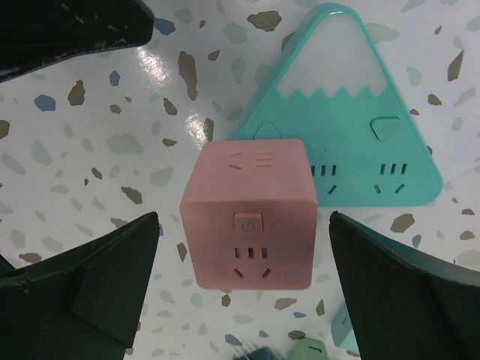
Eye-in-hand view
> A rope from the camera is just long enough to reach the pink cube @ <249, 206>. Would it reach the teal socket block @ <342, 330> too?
No.
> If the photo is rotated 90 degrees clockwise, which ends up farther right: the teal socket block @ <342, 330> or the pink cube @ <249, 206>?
The pink cube.
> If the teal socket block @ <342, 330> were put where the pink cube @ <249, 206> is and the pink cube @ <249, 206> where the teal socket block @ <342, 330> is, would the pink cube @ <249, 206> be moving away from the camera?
Yes.
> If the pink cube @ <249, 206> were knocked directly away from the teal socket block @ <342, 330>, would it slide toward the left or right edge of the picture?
Left.
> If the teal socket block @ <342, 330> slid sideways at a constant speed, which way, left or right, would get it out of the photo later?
Left.
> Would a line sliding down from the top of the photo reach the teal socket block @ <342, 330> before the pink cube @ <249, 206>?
No.
